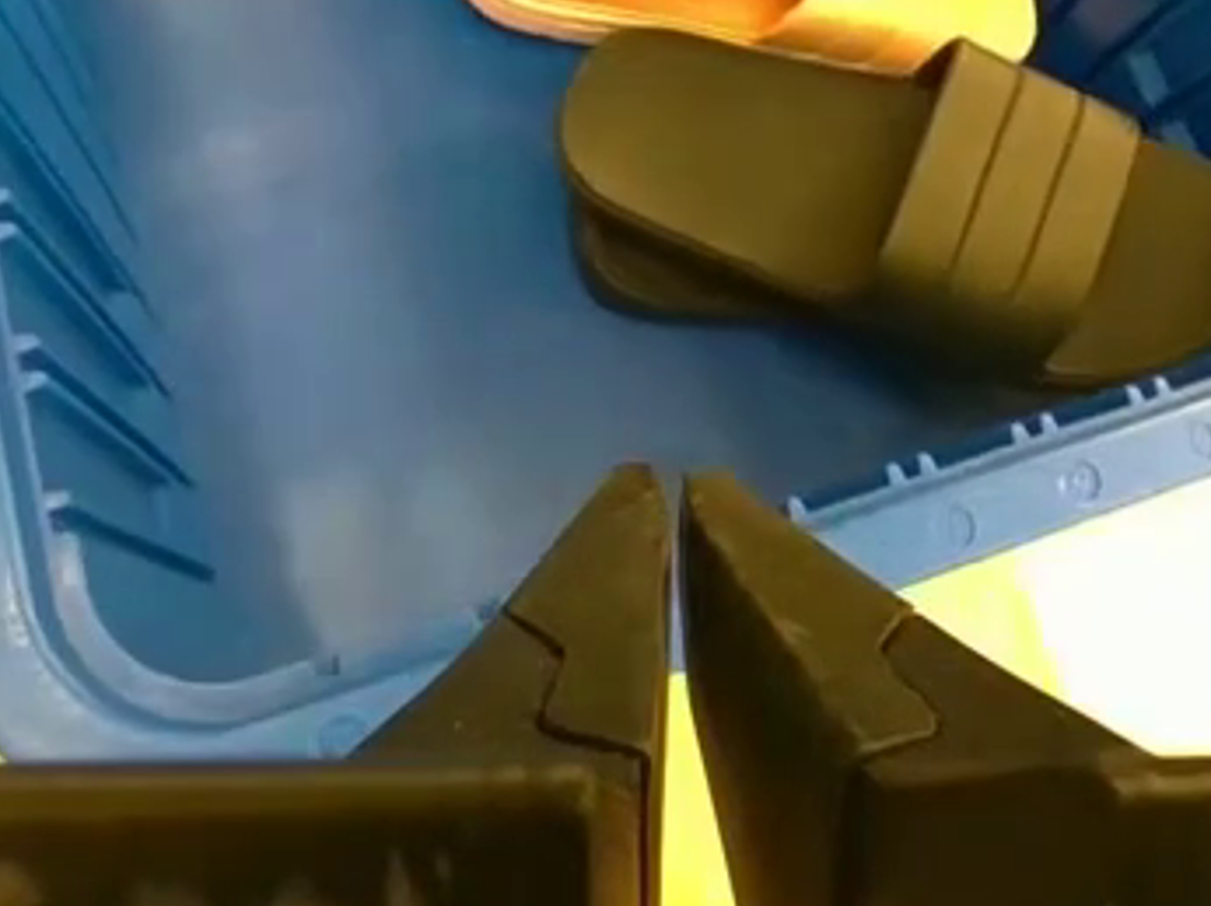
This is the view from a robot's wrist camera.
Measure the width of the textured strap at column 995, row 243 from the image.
About 6.6 cm
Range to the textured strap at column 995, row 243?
About 35.1 cm
